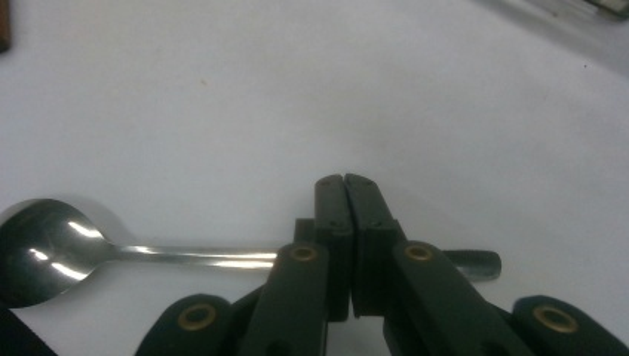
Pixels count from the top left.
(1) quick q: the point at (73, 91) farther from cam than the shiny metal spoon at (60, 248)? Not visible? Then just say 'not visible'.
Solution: Yes
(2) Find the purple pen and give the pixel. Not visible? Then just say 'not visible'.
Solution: not visible
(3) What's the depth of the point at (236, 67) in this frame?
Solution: 139mm
